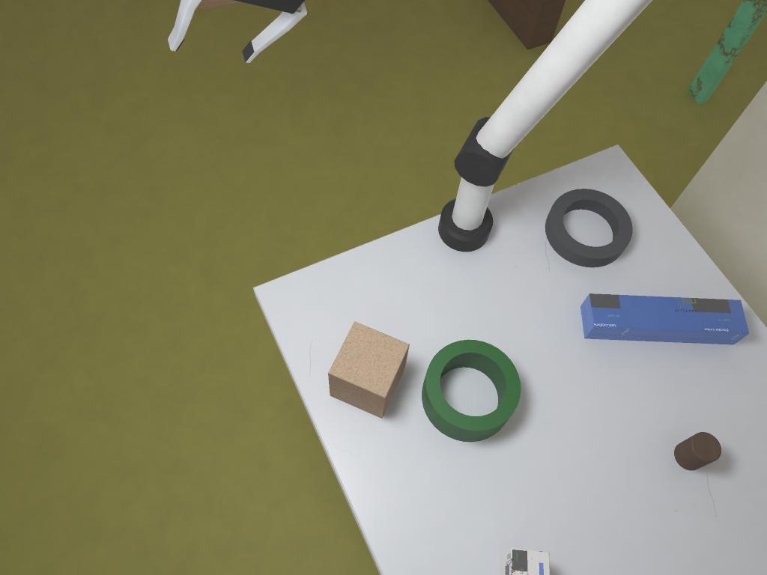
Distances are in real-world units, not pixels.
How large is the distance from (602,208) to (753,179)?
44.2 cm

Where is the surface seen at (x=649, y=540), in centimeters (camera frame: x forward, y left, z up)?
(72.3, -29.2, -27.8)

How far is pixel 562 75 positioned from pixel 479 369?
363mm

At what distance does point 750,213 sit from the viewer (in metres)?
1.200

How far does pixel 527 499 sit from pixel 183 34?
26.34 inches

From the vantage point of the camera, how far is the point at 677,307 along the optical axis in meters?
0.817

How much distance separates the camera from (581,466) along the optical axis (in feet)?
2.485

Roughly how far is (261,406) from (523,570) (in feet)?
3.580

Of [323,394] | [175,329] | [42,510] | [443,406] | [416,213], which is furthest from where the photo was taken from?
[416,213]

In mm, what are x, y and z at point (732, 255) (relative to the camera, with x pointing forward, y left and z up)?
(1279, -678, 62)

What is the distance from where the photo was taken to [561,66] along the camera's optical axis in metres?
0.585

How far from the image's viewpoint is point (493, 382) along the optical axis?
2.617ft

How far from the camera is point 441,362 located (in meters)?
0.758

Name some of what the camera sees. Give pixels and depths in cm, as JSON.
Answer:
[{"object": "cylinder", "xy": [697, 451], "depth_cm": 72.5}]

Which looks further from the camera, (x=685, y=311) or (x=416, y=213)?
(x=416, y=213)

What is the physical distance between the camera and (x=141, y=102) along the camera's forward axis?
208.9 cm

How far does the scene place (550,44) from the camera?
0.594m

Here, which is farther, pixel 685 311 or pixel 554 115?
pixel 554 115
